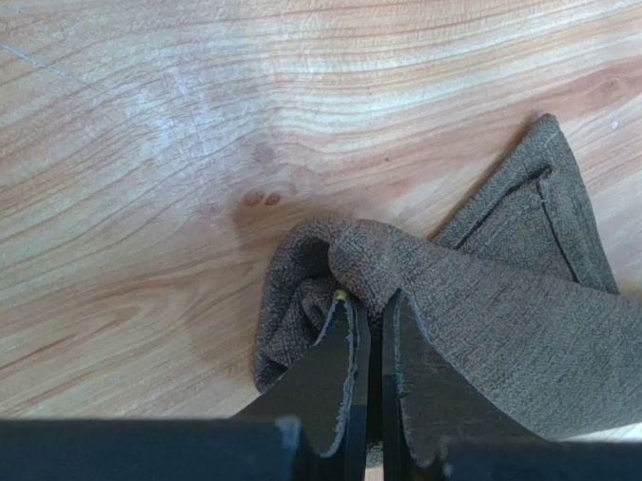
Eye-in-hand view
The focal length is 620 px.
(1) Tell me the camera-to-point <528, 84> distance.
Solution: 192 mm.
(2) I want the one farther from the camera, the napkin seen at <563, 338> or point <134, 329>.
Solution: The napkin seen at <563, 338>.
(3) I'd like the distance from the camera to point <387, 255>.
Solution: 160 mm.
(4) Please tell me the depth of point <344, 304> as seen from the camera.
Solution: 133 mm.
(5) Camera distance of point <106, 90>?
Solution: 128 mm.
